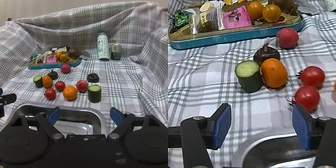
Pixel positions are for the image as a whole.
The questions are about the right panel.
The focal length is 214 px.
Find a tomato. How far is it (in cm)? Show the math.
Pixel: (307, 98)
Endpoints: (297, 90), (318, 104)
Size in pixels = √((318 - 297)² + (104 - 90)²) = 25 px
Actual size ≈ 3.3 cm
Distance = focal length × actual size / size in pixels = 214 × 3.3 / 25 = 28.2 cm
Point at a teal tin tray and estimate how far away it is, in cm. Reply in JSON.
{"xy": [233, 38], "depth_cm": 43.4}
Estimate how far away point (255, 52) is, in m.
0.40
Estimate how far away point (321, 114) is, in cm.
26.1
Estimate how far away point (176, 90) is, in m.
0.32
